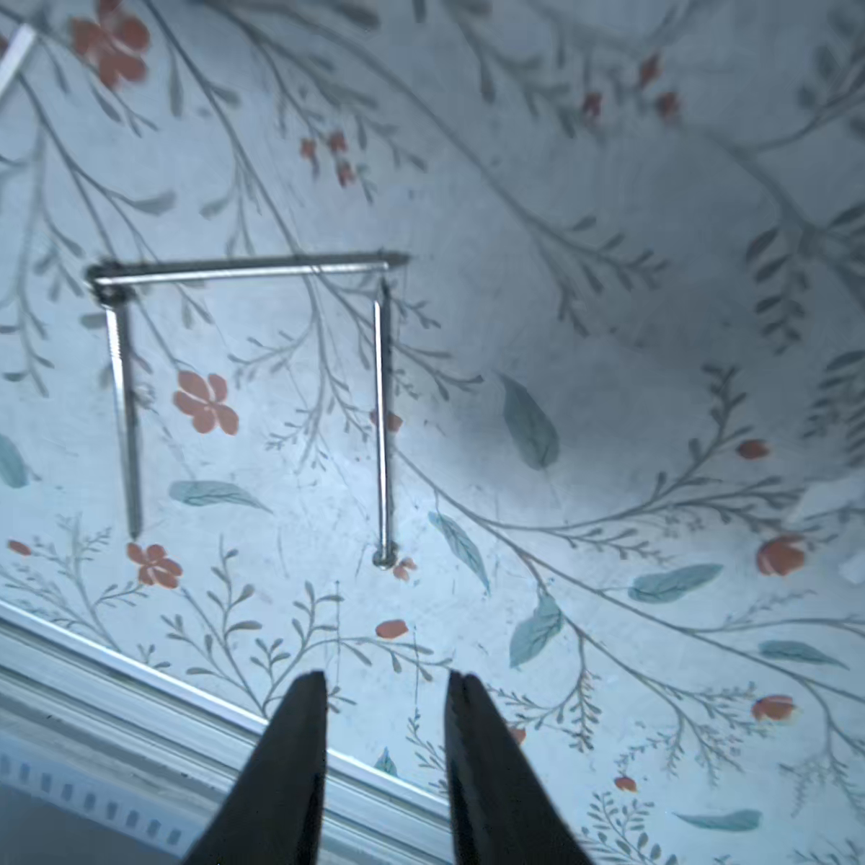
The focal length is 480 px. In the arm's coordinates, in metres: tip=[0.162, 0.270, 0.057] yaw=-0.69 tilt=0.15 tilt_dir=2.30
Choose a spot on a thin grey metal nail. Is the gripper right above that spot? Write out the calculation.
Thin grey metal nail: pixel (385, 556)
Spot straight below the gripper: (420, 533)
Offset right in the picture ≈ -0.010 m
Offset up in the picture ≈ -0.007 m
Picture right, in the arm's axes = (cos(yaw), sin(yaw)) = (cos(-0.69), sin(-0.69)) = (0.771, -0.637)
Picture up, in the arm's axes = (-sin(yaw), cos(yaw)) = (0.637, 0.771)
Move = offset right × picture right + offset up × picture up = -0.010 × (0.771, -0.637) + (-0.007) × (0.637, 0.771) = (-0.012, 0.001) m
Goal = tip + move = (0.162, 0.270) + (-0.012, 0.001) = (0.150, 0.271) m
Length of the move = √((-0.012)² + 0.001²) = 0.012 m
Lined up (within 0.02 m)? 0.012 < 0.02, so yes
